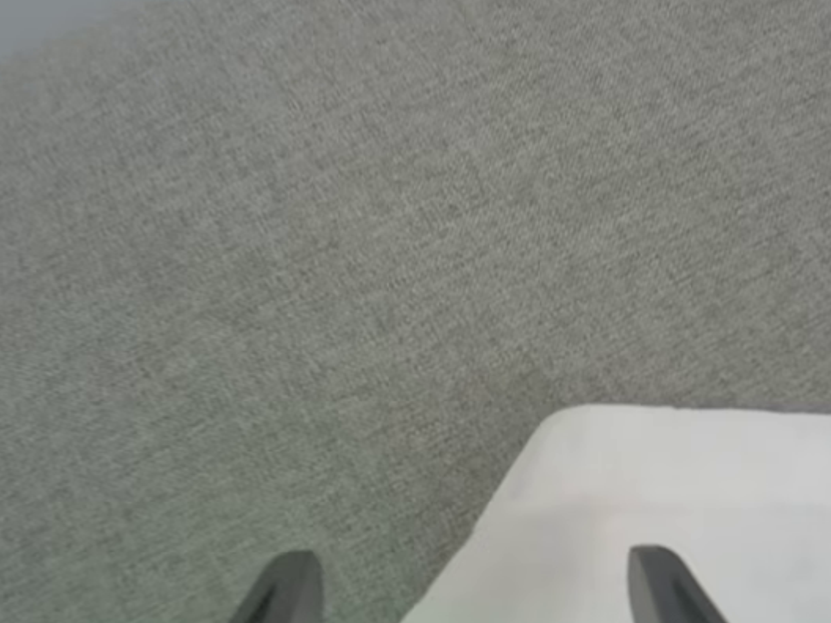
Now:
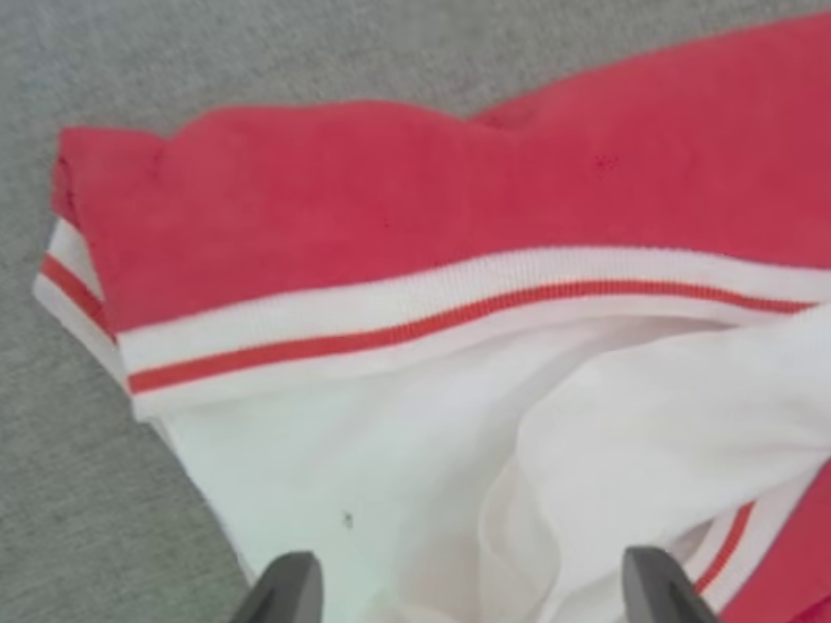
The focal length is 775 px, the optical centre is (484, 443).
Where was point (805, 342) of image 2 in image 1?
out of view
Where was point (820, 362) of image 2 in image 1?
out of view
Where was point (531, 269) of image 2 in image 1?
out of view
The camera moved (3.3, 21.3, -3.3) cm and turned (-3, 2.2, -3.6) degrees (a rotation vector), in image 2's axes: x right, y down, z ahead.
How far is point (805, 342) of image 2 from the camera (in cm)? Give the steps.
In image 1: out of view, so can't triangulate
Estimated depth ≈ 16.6 cm
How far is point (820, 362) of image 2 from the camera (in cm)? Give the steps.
In image 1: out of view, so can't triangulate
Estimated depth ≈ 16.5 cm
